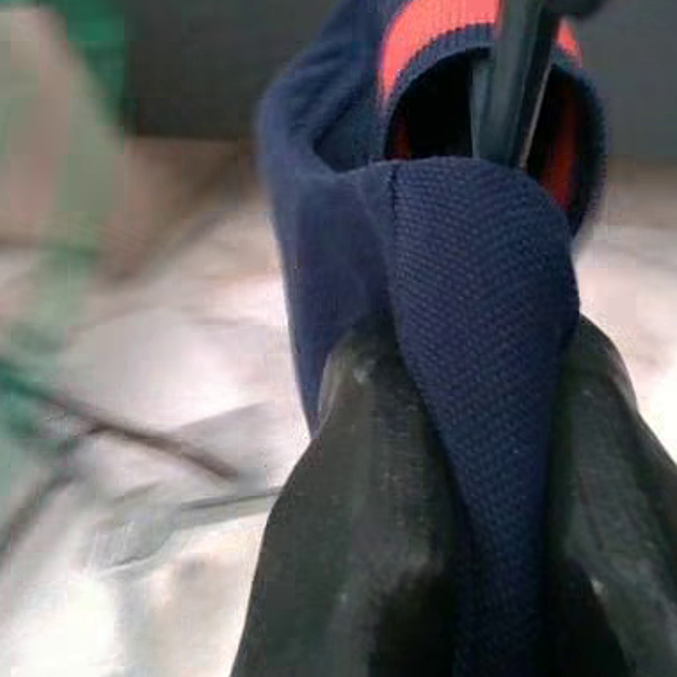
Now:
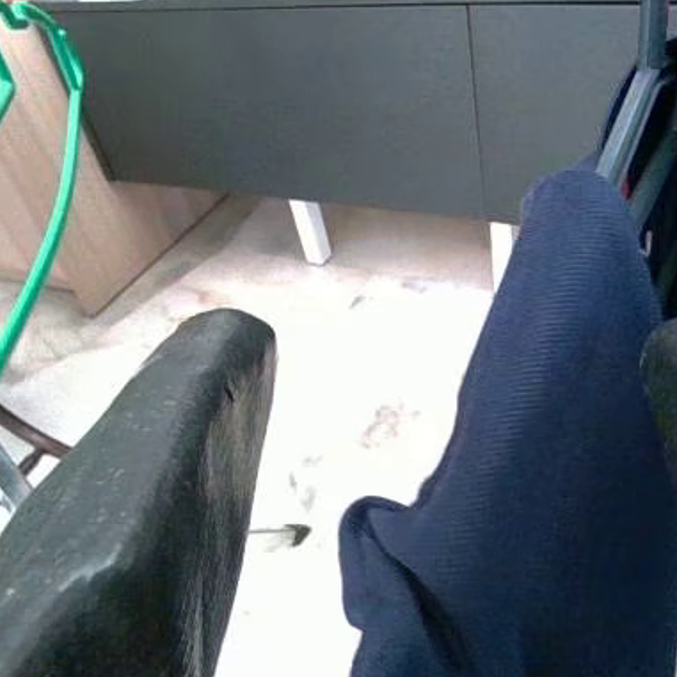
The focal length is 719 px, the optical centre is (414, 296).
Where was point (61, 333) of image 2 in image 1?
[96, 298]
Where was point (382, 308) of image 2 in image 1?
hidden
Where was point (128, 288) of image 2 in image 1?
[160, 247]
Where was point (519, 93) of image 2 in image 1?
hidden
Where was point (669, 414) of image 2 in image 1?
on the gripper
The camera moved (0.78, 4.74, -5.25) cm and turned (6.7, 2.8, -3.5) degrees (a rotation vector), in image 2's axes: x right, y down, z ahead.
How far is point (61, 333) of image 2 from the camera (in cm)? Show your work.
Same point in image 1: (96, 298)
Lens distortion: small
Corrected for the turn = (96, 298) rotated by (-6.7, -2.8, 3.5) degrees = (49, 362)
Parallax in y = 362 - 333 = 29 px
Pixels from centre = 362 - 296 = 66 px
Depth = (focal length × move down - pixels from centre × move ahead) / parallax = (719 × 4.74 - 66 × (-5.25)) / 29 = (3408.06 - (-346.5)) / 29 = 3754.56 / 29 = 129.5 cm
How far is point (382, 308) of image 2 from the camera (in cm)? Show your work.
Same point in image 1: hidden, so can't triangulate
Depth by eye ≈ 120.4 cm
